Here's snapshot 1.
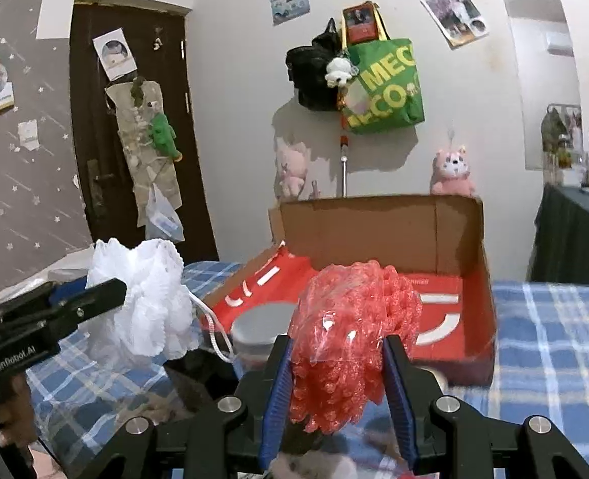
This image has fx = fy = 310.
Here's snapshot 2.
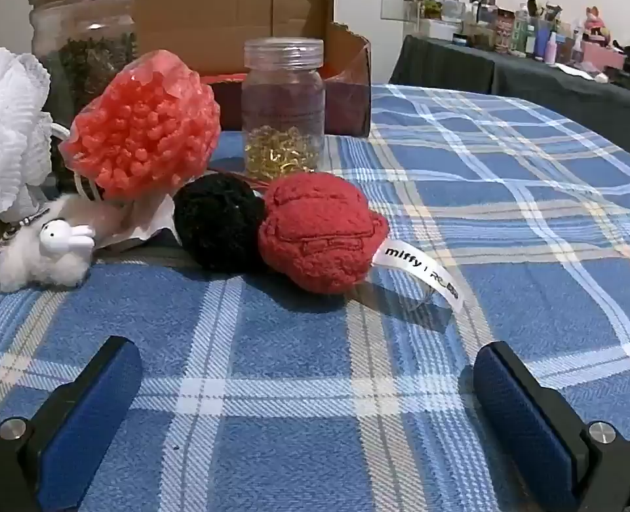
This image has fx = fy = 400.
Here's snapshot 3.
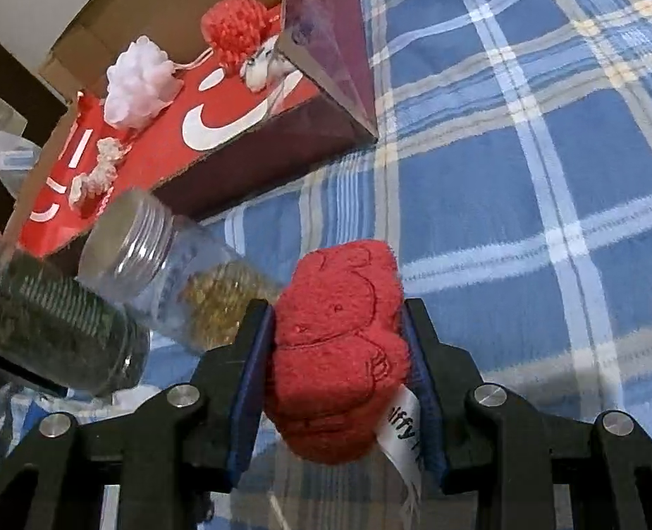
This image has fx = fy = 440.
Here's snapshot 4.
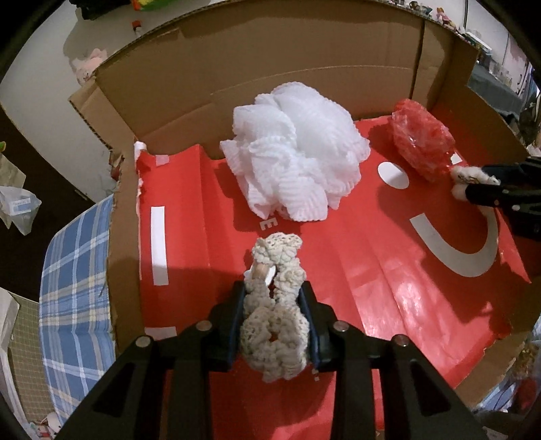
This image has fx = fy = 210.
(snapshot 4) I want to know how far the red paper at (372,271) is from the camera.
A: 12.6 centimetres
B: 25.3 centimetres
A
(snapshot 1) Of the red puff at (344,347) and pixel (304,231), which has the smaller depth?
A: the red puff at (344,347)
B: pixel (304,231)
A
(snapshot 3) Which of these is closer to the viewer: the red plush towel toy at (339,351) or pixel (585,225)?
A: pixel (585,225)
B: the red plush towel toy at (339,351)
B
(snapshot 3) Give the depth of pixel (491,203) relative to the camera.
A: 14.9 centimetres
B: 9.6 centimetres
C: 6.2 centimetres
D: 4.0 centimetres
A
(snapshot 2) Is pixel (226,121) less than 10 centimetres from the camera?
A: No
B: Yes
A
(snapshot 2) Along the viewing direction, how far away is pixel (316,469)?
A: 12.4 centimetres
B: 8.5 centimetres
B
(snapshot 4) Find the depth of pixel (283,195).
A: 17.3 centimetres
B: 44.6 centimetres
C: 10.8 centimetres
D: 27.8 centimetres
C
